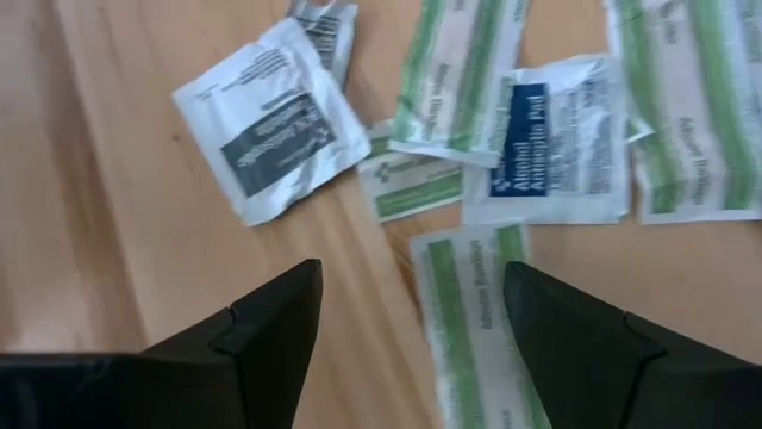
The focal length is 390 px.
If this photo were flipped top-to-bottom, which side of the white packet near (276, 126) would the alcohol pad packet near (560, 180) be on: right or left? right
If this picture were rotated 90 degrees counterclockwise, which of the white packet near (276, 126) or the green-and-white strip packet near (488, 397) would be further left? the white packet
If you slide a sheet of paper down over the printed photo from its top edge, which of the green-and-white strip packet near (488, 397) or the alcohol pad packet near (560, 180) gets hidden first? the alcohol pad packet
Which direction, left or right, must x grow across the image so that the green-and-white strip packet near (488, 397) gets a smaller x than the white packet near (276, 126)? left
